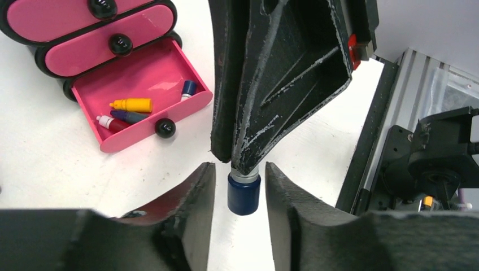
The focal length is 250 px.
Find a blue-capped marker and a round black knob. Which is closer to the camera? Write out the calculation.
Blue-capped marker: pixel (243, 183), depth ≈ 14.3 cm
Round black knob: pixel (120, 42), depth ≈ 32.3 cm
Depths: 14.3 < 32.3
Closer to the camera: blue-capped marker
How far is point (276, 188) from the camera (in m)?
0.101
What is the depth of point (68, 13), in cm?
27.4
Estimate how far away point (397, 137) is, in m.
0.410
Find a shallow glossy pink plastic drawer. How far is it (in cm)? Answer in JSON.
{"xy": [44, 20], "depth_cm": 26.8}
